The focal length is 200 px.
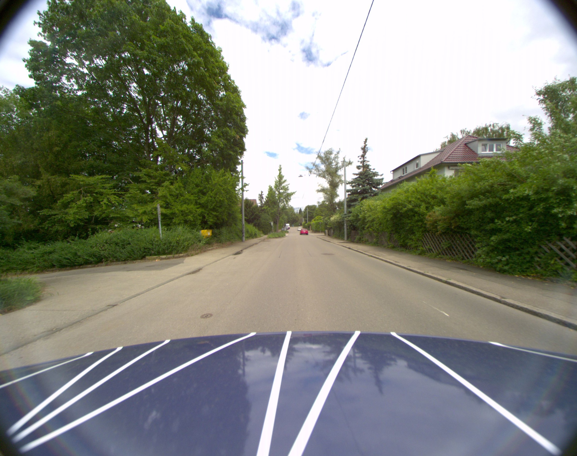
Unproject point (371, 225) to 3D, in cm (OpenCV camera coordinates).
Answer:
(646, -34, 1593)

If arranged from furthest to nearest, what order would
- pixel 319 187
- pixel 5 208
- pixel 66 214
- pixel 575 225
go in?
1. pixel 319 187
2. pixel 66 214
3. pixel 5 208
4. pixel 575 225

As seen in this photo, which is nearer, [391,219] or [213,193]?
[391,219]

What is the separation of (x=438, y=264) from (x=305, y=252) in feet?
24.2

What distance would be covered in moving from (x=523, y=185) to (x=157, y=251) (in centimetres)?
1388

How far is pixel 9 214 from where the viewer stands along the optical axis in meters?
5.59

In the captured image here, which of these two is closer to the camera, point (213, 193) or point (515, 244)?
point (515, 244)

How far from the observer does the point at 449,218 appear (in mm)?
7310

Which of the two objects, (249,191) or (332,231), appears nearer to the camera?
(249,191)

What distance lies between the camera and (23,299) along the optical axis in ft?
14.2

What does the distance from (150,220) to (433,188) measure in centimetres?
1568

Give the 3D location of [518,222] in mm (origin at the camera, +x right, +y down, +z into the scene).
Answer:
(6049, -214, 5367)

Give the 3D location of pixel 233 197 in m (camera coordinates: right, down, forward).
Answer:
(-4.17, -2.42, 15.09)

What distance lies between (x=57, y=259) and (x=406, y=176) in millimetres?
31134

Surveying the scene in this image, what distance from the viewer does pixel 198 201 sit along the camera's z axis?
1456 centimetres

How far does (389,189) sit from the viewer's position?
3011 centimetres

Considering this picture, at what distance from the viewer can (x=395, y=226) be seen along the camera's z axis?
1212cm

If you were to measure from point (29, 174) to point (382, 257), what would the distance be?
20.0m

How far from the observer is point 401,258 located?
32.9 ft

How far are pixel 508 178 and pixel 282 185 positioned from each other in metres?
29.6

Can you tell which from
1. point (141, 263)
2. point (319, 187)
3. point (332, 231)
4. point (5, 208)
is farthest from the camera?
point (319, 187)

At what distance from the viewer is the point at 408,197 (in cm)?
1035

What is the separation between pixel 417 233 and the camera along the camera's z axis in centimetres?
1014
